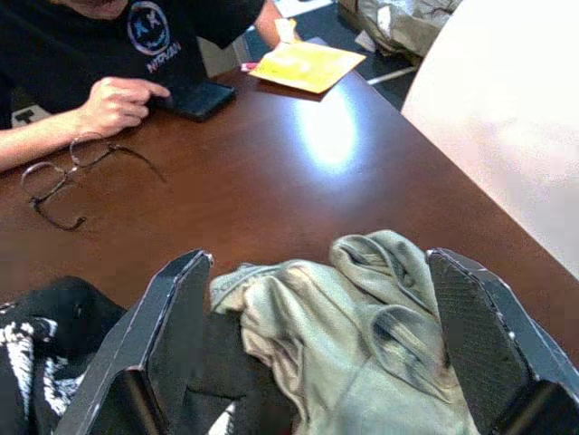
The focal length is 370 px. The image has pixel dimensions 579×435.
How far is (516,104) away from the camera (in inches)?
18.59

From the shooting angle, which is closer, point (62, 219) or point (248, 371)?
point (248, 371)

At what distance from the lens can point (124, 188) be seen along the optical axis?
18.48 inches

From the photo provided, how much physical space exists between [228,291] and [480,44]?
1.560 ft

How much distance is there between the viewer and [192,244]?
38.3cm

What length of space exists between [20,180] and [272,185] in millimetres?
376

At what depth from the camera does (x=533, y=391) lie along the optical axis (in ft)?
0.220

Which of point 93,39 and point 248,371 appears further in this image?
point 93,39

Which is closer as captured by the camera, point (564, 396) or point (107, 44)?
point (564, 396)

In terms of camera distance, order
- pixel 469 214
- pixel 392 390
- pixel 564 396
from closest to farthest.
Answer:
pixel 564 396 → pixel 392 390 → pixel 469 214

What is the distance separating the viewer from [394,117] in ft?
1.536

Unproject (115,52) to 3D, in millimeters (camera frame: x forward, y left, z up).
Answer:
(591, 282, 258)

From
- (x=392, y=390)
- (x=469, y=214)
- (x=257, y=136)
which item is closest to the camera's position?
(x=392, y=390)

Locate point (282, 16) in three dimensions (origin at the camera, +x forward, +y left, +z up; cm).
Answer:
(72.9, 1.9, 38.7)

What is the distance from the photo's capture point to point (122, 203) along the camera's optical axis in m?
0.451

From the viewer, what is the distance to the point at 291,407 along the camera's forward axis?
224 mm

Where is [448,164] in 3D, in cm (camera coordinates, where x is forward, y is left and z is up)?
(39.2, -16.4, 5.3)

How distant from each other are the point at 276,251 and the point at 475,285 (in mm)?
276

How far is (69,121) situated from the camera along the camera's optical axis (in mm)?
529

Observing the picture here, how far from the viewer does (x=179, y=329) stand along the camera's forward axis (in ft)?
0.276

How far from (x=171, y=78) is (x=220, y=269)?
469 mm

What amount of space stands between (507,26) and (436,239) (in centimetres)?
32.4

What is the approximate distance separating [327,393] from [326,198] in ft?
0.710
